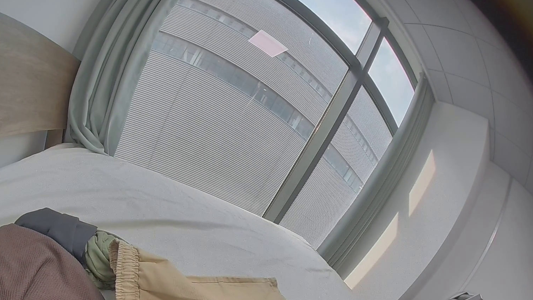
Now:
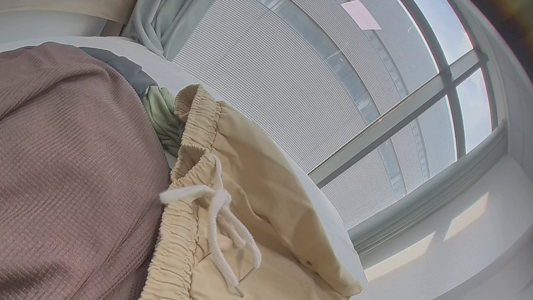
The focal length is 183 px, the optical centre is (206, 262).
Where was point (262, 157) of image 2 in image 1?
[178, 298]
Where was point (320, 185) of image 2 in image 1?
[279, 217]
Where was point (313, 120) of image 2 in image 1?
[252, 165]
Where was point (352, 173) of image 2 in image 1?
[304, 197]
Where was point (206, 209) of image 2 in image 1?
out of view
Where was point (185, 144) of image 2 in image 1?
out of view
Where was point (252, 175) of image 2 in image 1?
out of view
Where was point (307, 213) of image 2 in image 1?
out of view
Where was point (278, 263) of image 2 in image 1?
out of view
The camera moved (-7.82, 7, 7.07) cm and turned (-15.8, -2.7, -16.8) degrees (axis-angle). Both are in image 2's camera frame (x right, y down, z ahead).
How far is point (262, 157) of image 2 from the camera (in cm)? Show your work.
Match in image 1: (178, 298)
Lens distortion: too large to triangulate
Estimated depth: about 15.1 cm
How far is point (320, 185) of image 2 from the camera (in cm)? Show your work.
Match in image 1: (279, 217)
Lens distortion: too large to triangulate
Estimated depth: about 121.7 cm
